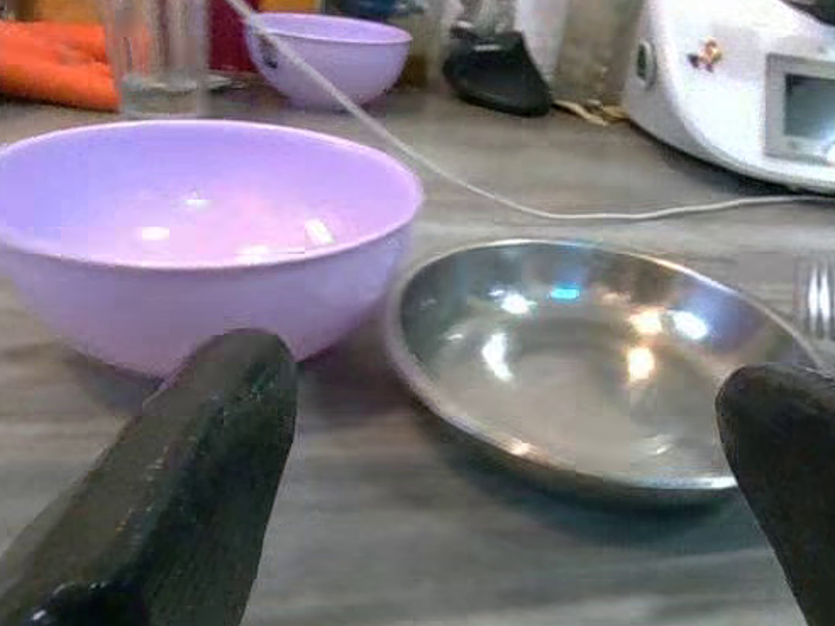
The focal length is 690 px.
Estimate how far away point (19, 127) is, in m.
0.441
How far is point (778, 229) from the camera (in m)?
0.468
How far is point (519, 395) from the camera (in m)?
0.252
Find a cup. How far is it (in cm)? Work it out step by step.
Position in the image: (153, 0)
Endpoints: (106, 30), (207, 8)
Apparent span = sqrt((207 - 106)**2 + (30 - 8)**2) = 103 px
True span ~ 6.3 cm
Depth = focal length * true span / apparent span = 690 * 6.3 / 103 = 42.2 cm
